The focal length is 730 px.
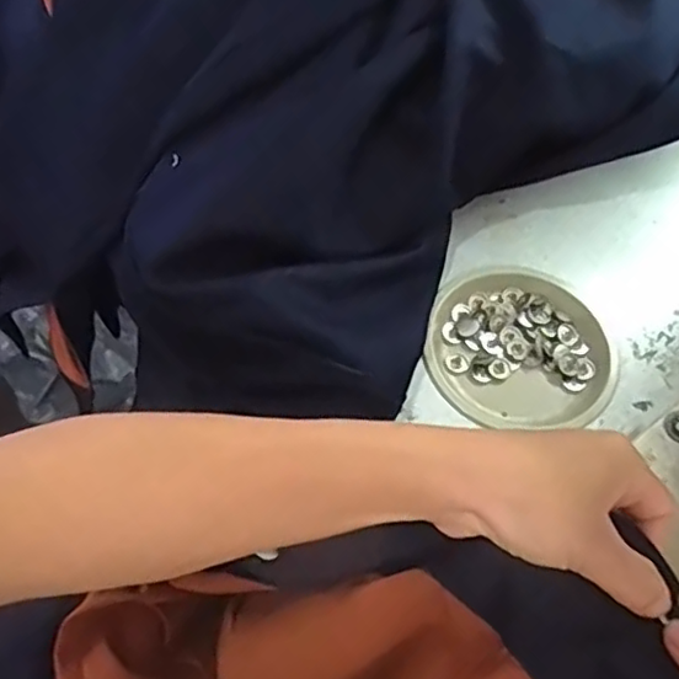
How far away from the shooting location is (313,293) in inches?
15.84

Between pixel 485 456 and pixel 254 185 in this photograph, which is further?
pixel 254 185

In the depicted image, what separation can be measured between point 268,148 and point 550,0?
17.3cm

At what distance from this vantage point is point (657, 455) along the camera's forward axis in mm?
400

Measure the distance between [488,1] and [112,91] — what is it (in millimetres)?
240

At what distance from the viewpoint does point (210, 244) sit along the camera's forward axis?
1.272 ft

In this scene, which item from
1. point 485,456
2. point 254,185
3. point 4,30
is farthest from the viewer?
point 4,30

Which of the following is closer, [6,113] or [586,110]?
[586,110]

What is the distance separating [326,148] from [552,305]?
186mm

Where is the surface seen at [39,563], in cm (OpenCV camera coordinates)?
(-11.7, 8.8, 28.4)

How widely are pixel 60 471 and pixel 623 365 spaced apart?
1.089ft

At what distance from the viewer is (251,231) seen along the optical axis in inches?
15.52

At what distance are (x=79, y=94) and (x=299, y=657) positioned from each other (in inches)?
14.90

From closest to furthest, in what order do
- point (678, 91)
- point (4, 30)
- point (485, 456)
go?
1. point (485, 456)
2. point (678, 91)
3. point (4, 30)

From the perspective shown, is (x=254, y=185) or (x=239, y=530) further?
(x=254, y=185)

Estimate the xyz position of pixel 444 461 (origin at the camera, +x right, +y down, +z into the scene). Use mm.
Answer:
(42, 49, 292)

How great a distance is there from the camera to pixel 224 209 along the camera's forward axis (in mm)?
386

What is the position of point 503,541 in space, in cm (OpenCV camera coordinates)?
(6.9, 8.5, 30.5)

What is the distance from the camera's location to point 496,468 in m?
0.294

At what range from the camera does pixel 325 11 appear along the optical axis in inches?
15.87

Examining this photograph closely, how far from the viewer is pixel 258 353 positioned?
39.9 centimetres

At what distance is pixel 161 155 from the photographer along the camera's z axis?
42.4cm

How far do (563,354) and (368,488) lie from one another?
0.713ft
